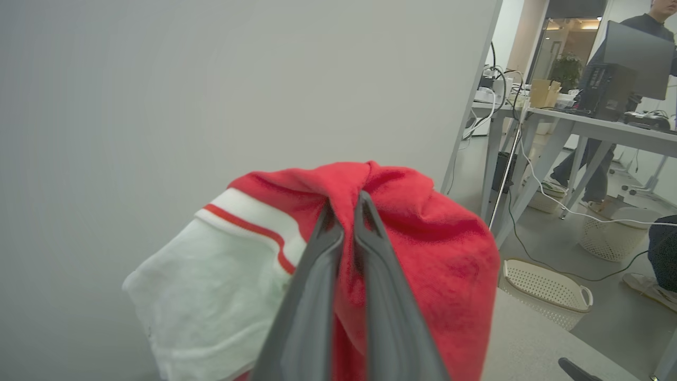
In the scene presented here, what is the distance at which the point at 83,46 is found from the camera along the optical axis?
0.302m

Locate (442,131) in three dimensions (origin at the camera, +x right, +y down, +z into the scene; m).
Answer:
(0.282, -0.133, 0.688)

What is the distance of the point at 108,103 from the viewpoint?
338 mm

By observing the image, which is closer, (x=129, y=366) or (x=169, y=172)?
(x=169, y=172)

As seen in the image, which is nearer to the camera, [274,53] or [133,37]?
[133,37]

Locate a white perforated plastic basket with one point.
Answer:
(544, 291)

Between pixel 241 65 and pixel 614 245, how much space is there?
7.674 feet

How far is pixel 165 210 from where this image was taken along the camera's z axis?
16.89 inches

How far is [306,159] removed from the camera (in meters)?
0.518

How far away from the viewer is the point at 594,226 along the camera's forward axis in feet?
5.399

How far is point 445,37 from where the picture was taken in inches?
22.40

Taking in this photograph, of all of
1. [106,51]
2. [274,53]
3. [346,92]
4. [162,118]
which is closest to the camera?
[106,51]

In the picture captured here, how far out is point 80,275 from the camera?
40.4 centimetres

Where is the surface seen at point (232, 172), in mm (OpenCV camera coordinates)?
(-184, -15, 456)

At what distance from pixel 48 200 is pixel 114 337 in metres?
0.302

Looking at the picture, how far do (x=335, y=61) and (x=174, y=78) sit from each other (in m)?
0.264

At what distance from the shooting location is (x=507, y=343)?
0.494 meters

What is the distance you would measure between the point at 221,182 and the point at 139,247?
0.176 meters
